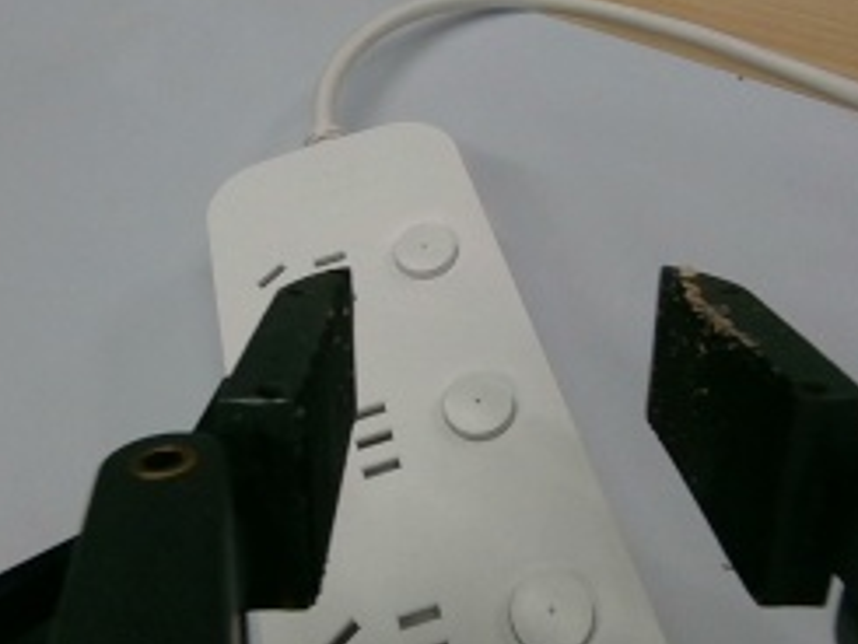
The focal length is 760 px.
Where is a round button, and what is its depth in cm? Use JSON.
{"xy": [555, 607], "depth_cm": 12.8}
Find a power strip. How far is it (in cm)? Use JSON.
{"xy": [481, 617], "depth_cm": 13.0}
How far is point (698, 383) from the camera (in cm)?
8.7
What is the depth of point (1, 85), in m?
0.29
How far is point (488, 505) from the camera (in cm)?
14.1
